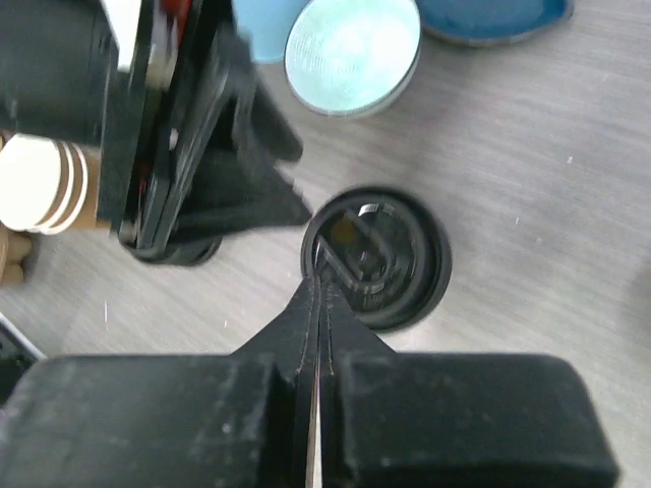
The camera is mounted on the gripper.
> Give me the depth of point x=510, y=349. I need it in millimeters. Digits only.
298
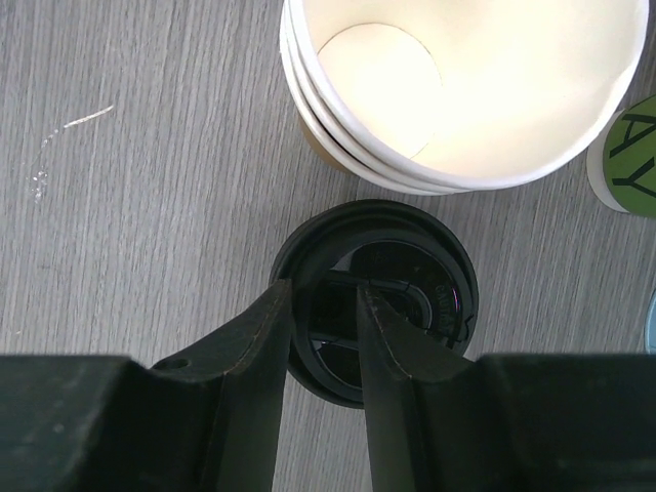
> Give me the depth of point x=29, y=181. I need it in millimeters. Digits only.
184
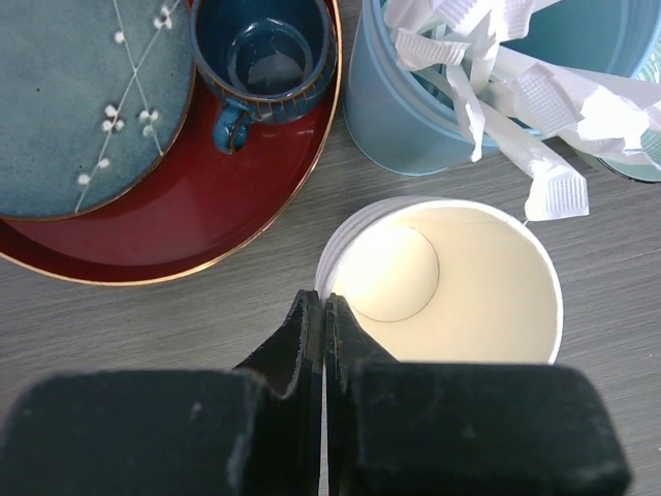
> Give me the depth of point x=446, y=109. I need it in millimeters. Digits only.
140
